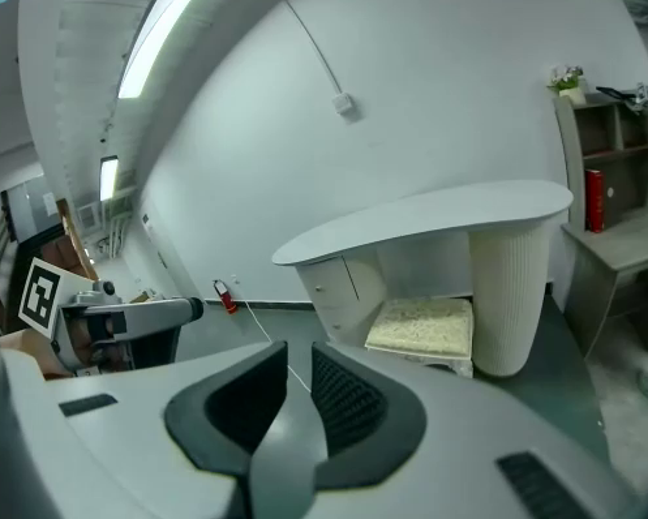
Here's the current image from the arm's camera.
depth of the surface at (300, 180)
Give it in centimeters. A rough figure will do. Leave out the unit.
121

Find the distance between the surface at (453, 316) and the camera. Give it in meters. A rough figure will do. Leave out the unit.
0.62

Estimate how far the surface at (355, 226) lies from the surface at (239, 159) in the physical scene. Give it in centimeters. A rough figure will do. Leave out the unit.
109

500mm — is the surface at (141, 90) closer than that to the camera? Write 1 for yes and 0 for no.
0

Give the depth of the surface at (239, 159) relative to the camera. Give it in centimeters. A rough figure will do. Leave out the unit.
131

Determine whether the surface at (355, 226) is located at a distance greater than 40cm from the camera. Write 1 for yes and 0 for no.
1

